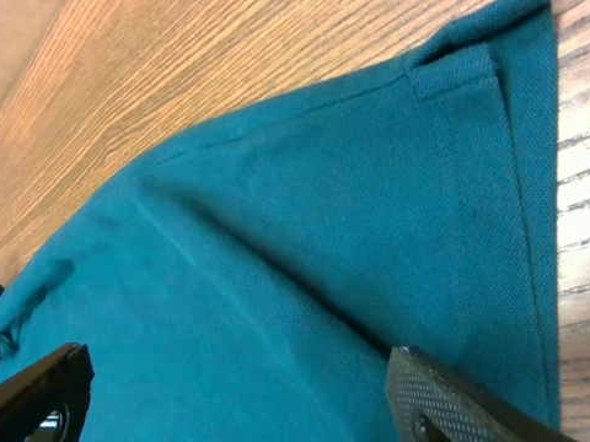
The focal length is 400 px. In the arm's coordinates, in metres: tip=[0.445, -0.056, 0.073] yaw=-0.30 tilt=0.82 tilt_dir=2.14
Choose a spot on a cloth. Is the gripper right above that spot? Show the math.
Cloth: pixel (325, 232)
Spot straight below the gripper: (367, 319)
Error right in the picture ≈ -0.018 m
Error up in the picture ≈ 0.034 m
Picture right, in the arm's axes = (cos(yaw), sin(yaw)) = (cos(-0.30), sin(-0.30)) = (0.955, -0.296)
Picture up, in the arm's axes = (-sin(yaw), cos(yaw)) = (0.296, 0.955)
Move = error right × picture right + error up × picture up = -0.018 × (0.955, -0.296) + 0.034 × (0.296, 0.955) = (-0.007, 0.038) m
Target = tip + move = (0.445, -0.056) + (-0.007, 0.038) = (0.438, -0.018) m
Distance to move = √((-0.007)² + 0.038²) = 0.039 m
Lined up (within 0.02 m)? 0.039 ≥ 0.02, so no
